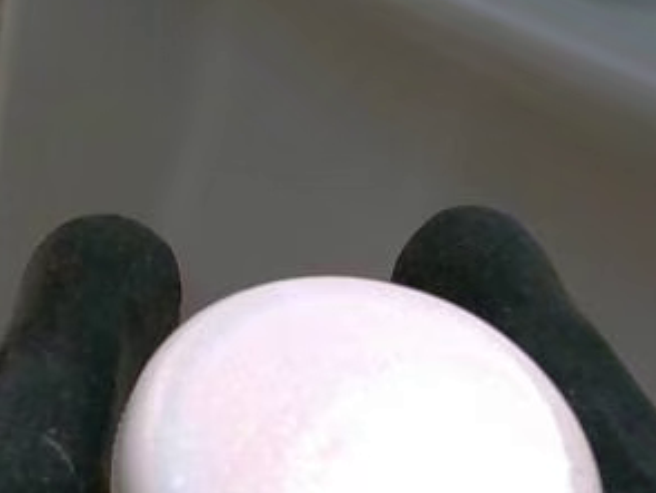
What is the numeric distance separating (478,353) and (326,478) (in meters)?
0.01

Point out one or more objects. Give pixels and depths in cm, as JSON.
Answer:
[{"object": "white screw cap", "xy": [358, 491], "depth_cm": 5.6}]

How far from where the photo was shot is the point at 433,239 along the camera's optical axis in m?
0.10

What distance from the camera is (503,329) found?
0.08 metres

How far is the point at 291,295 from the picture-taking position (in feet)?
0.21

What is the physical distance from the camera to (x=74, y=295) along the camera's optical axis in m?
0.08

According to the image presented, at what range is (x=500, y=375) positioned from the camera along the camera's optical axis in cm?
6.3

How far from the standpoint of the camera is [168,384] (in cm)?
5.9

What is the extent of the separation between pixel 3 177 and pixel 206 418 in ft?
1.00

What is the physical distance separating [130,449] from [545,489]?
1.03 inches

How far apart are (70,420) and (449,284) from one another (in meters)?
0.04

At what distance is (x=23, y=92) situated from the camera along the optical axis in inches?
12.42

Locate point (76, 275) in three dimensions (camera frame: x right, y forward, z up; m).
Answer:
(-0.023, 0.080, -0.003)

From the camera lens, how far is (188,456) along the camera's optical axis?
0.06 metres

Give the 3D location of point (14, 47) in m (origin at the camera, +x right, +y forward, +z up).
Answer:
(-0.112, 0.311, 0.071)
